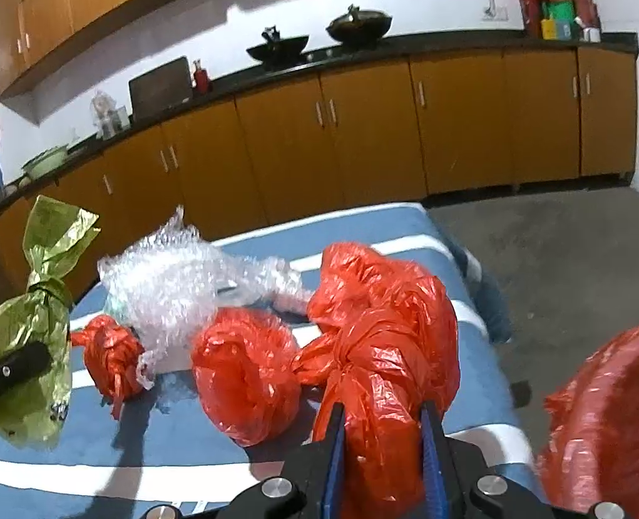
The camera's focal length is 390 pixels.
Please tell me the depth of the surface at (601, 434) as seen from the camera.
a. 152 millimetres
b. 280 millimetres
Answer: a. 152 millimetres
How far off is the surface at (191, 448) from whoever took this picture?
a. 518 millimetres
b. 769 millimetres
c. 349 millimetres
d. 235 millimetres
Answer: d. 235 millimetres
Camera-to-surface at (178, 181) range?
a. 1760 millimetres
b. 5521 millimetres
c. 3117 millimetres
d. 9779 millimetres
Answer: a. 1760 millimetres
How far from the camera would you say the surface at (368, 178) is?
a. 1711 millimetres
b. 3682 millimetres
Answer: a. 1711 millimetres
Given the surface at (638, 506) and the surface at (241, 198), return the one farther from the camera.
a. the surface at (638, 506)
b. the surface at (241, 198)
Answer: b. the surface at (241, 198)
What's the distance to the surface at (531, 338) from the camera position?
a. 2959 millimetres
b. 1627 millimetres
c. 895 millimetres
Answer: c. 895 millimetres
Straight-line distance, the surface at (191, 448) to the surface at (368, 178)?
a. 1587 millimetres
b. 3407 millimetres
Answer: a. 1587 millimetres
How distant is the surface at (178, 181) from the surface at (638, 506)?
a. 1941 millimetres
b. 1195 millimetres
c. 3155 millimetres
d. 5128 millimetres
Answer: a. 1941 millimetres
